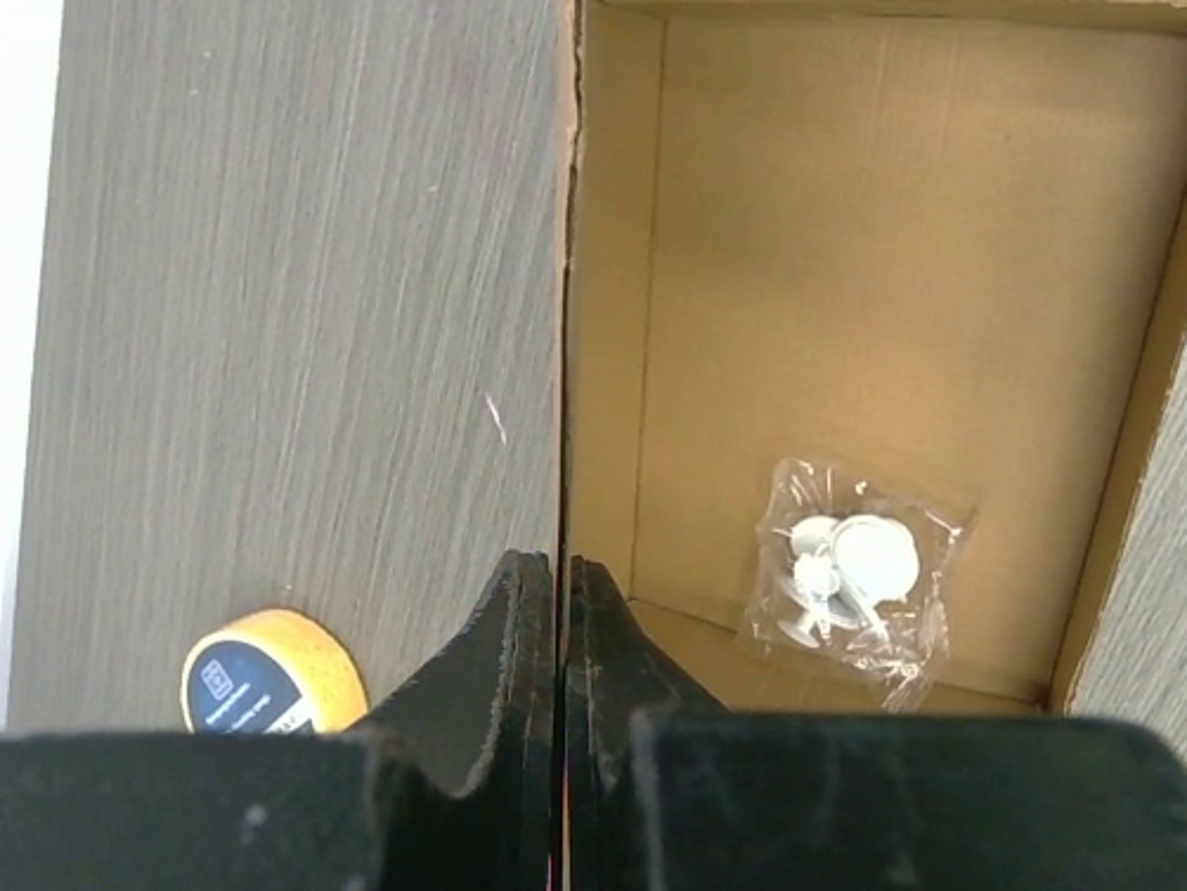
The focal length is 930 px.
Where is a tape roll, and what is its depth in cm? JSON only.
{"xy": [273, 672], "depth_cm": 48.8}
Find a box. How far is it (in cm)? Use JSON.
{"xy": [892, 235], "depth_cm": 33.4}
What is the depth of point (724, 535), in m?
0.397
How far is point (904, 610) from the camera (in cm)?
36.5
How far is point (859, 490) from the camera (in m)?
0.367
